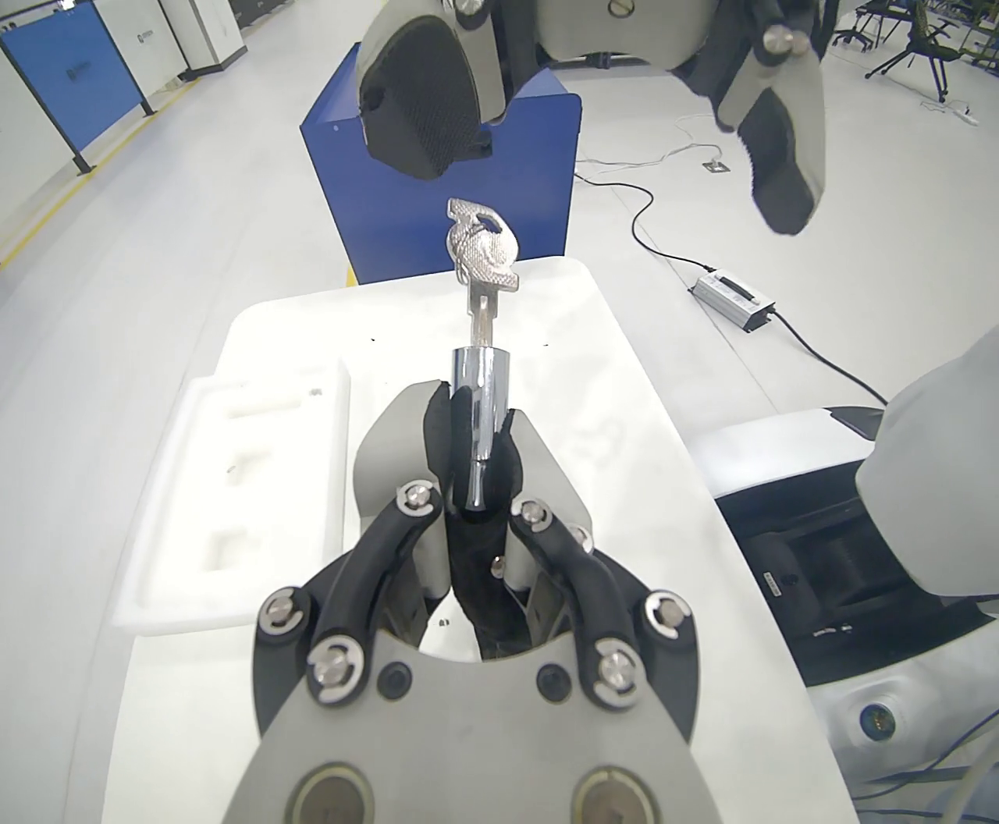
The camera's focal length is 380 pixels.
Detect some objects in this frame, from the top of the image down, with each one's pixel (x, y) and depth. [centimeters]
blue box: [390, 224], 63.2 cm
silver power adapter: [748, 309], 128.6 cm
white foam tray: [245, 502], 38.5 cm

